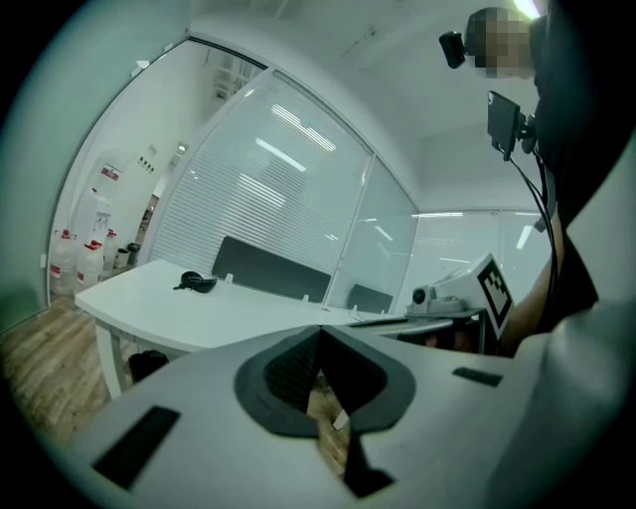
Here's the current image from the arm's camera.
Prompt: Estimate the true distance between the point at [296, 235] and the point at [418, 166].
Response: about 8.0 ft

Prompt: Depth estimate for the point at pixel [196, 284], please.
Response: about 1.6 ft

Prompt: Estimate how far the point at [442, 262] lies from the point at pixel [196, 284] in the physical scene.
Response: about 7.7 ft

Prompt: Is the point at [442, 262] farther from the camera than the point at [277, 238], or is it the other way around?
Response: the point at [442, 262]

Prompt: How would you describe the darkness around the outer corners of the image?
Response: Heavy black vignetting from a fisheye lens.

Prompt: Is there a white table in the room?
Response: Yes, there is.

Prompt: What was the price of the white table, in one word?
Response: Unknown

